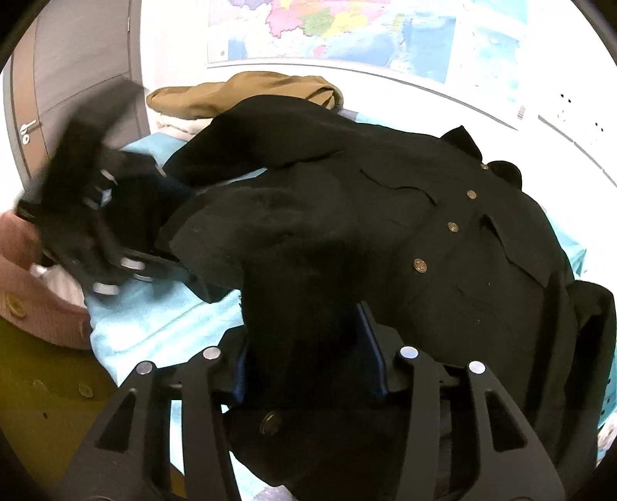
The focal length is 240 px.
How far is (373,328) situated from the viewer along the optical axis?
95 millimetres

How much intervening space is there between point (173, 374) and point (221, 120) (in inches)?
12.23

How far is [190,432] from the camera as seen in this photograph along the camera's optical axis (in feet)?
0.131

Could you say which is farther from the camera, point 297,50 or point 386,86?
point 297,50

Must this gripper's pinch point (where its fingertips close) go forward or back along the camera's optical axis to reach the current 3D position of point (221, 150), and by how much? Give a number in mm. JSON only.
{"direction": "forward", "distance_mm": 163}

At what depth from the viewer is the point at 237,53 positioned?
538 mm

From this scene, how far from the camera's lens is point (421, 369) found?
0.064m

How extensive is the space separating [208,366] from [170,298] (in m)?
0.137

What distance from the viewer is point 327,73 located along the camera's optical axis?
0.432 metres

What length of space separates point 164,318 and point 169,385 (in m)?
0.121

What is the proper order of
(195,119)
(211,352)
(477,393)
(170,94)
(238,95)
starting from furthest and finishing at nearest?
(170,94) → (195,119) → (238,95) → (211,352) → (477,393)

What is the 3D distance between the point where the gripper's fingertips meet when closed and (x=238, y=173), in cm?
25.2

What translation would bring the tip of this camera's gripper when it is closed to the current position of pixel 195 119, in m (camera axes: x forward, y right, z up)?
(0.232, -0.214, 0.277)

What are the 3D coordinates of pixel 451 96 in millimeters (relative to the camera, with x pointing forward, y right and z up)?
(305, 255, 272)

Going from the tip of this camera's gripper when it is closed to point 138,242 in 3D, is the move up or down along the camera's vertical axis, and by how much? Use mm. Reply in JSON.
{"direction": "up", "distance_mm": 41}

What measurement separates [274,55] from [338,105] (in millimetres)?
267

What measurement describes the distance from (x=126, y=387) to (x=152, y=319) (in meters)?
0.128

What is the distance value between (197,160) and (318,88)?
0.751ft

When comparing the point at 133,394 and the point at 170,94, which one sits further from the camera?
the point at 170,94

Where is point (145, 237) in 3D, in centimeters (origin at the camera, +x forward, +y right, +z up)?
(16.4, -13.6, 0.9)

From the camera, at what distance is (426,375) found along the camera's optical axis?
6.1 cm

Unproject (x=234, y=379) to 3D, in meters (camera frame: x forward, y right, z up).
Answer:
(0.066, -0.024, -0.043)

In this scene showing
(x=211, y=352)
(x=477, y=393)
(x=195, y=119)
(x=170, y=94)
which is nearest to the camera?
(x=477, y=393)

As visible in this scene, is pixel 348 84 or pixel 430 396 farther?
pixel 348 84

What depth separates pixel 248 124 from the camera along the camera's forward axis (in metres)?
0.275

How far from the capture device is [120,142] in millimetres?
1008

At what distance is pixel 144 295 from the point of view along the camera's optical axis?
17.3 cm
